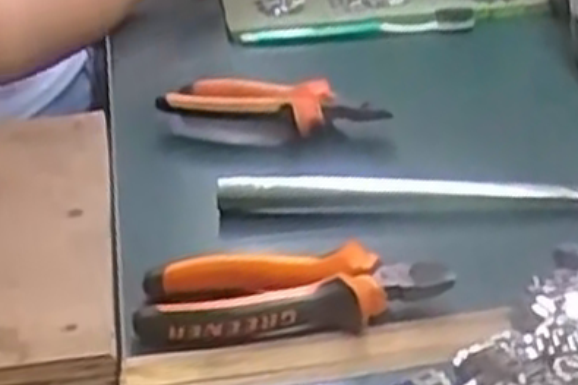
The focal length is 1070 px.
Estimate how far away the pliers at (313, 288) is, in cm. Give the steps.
Edges: (132, 314), (454, 282)
Physical span across the line of sight: about 15.6 cm
Apparent span = sqrt((454 - 132)^2 + (314 - 282)^2) = 324 px
Depth = focal length * physical span / apparent span = 1070 * 15.6 / 324 = 51.5 cm
